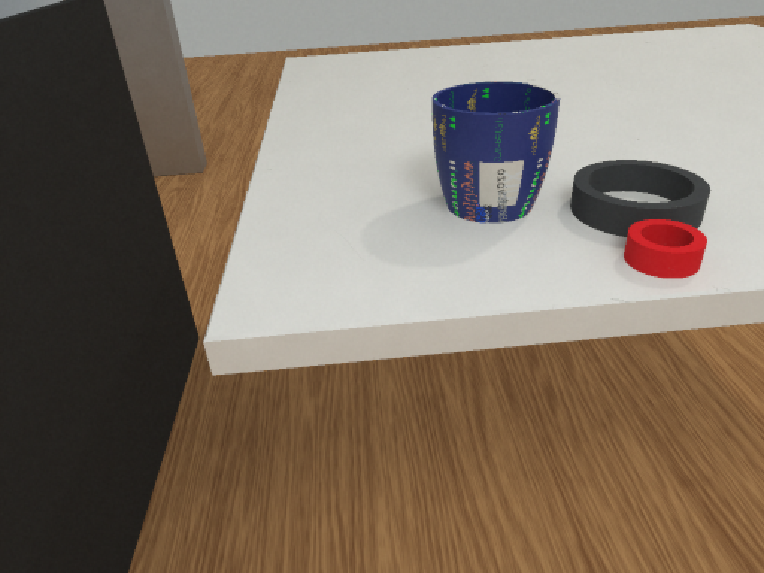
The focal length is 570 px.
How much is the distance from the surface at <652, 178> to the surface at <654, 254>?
13.5 centimetres.
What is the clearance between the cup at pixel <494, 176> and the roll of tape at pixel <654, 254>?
7.7 centimetres.
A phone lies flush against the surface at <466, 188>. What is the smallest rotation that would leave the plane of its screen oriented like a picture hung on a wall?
11 degrees.
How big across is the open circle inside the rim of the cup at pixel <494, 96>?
8.7 centimetres.
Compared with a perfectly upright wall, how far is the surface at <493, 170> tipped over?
6 degrees.
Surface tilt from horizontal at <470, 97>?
89 degrees.
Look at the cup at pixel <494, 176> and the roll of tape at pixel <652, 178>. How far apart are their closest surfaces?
2.3 centimetres.
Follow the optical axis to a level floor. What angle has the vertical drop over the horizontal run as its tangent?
33 degrees.
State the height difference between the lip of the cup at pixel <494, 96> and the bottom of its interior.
8.0 centimetres.
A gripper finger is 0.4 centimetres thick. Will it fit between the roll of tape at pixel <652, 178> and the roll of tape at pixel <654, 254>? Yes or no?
Yes.
